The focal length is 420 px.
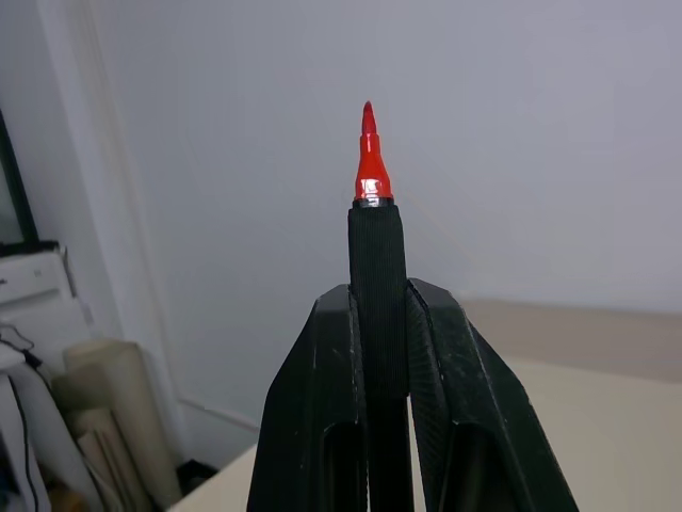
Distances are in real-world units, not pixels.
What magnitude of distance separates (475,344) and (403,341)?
0.019 meters

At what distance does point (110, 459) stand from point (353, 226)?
131.6 cm

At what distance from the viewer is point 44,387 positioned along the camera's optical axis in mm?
974

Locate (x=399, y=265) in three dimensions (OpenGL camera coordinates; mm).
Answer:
(12, -2, -92)

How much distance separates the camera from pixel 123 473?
113.8 centimetres

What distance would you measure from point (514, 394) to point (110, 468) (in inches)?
53.14

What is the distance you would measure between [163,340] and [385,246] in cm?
133.4

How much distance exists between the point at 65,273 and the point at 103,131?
1.538 ft

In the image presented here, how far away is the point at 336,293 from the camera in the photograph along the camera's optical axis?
93 millimetres

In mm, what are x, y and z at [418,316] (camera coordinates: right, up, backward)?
(15, -11, -81)

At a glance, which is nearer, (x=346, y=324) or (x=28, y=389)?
(x=346, y=324)

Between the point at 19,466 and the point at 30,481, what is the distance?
1.60 inches

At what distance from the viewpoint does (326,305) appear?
87 mm

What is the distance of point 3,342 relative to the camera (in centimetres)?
94.8

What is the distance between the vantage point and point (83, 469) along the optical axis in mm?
1040

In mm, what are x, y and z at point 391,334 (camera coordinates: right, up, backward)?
(10, -16, -88)

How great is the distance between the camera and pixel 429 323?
3.00 inches

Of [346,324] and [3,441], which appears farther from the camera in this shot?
[3,441]

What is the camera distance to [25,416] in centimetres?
94.4

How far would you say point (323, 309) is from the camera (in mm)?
84
